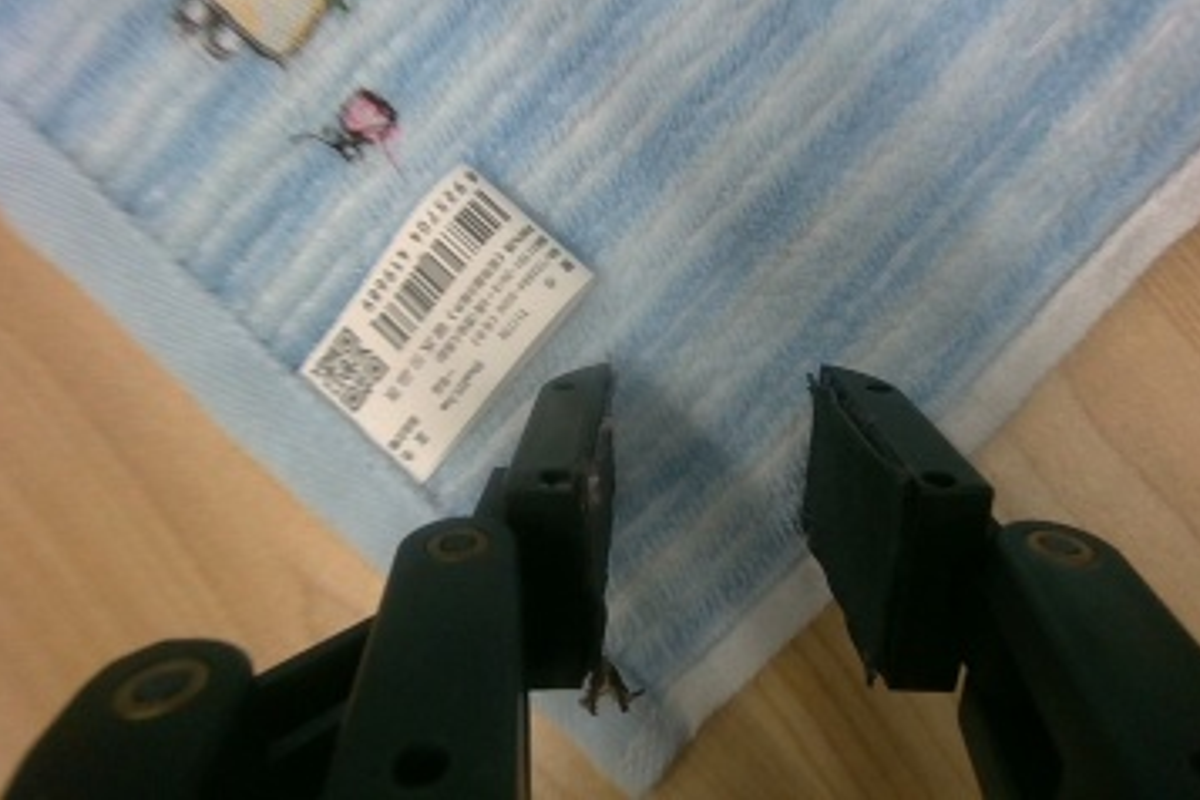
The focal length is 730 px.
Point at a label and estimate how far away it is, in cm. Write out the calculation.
Pixel: (475, 284)
Opposite edges: (355, 422), (525, 219)
Span in pixels = sqrt((525 - 355)^2 + (422 - 219)^2) = 265 px
Physical span: about 4.3 cm
Depth = focal length * physical span / span in pixels = 730 * 4.3 / 265 = 11.8 cm
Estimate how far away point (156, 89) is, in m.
0.12
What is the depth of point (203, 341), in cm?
11.9
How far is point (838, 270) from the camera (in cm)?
11.6
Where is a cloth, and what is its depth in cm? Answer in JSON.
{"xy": [858, 183], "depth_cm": 11.7}
